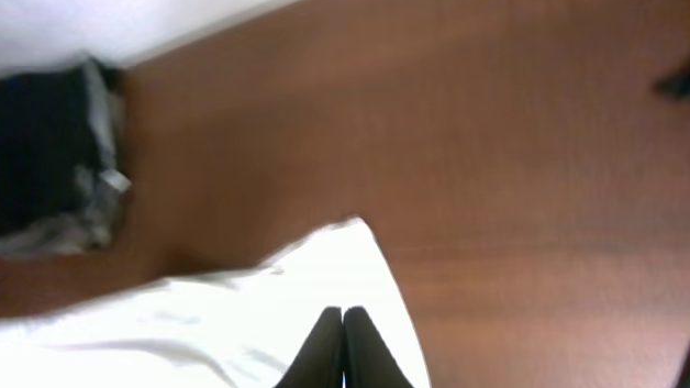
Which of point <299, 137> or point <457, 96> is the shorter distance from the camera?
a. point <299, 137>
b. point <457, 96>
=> b
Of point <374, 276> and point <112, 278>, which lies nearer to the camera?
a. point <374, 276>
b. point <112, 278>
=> a
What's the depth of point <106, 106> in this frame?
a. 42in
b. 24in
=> b
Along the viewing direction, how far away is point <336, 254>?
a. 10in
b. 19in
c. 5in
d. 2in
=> b
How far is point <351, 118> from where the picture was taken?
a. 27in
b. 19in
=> b
